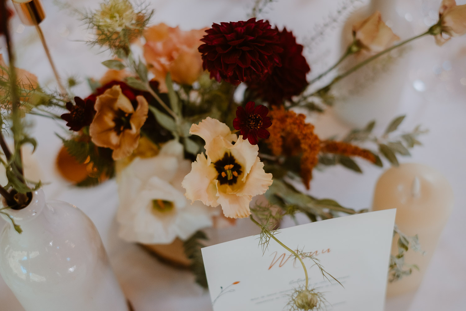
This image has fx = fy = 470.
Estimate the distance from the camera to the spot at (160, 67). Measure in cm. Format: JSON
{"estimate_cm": 39.3}
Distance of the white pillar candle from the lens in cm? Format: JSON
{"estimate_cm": 39.0}
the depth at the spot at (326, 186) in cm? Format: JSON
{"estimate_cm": 54.3}
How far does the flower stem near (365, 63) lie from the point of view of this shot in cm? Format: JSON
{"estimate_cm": 40.1}
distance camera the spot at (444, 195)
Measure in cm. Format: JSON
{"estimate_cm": 39.9}
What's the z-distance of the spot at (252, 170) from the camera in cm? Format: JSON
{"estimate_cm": 30.3}
